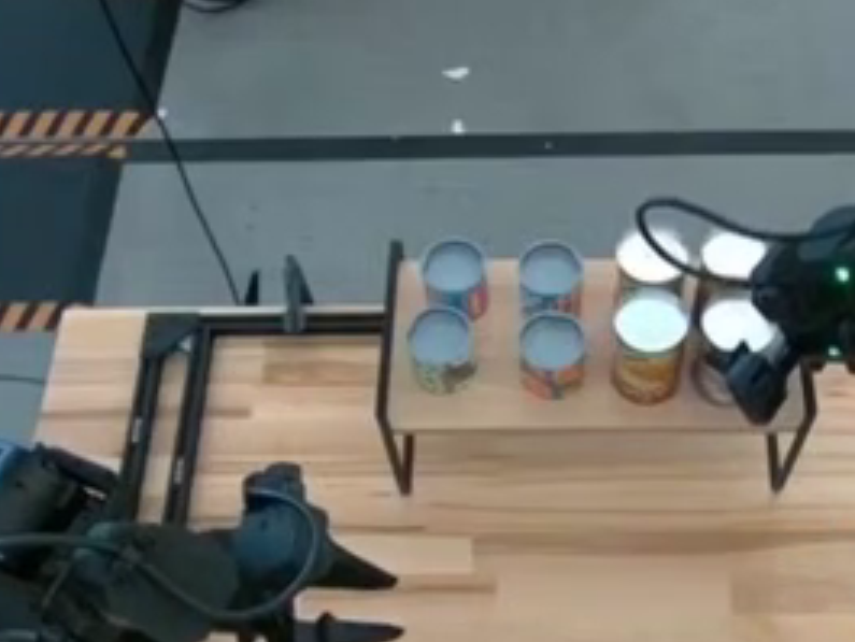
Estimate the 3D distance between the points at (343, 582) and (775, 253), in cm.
41.3
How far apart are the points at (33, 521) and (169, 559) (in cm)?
9.6
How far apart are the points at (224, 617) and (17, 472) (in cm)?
14.2
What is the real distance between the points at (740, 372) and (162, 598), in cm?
47.3
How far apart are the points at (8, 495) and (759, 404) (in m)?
0.537
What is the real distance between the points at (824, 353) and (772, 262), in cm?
8.7
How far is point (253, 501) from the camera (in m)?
0.627
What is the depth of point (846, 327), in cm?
80.0
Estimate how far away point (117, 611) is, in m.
0.521
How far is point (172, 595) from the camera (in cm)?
53.5
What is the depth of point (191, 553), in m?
0.542
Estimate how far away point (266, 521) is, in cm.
61.7
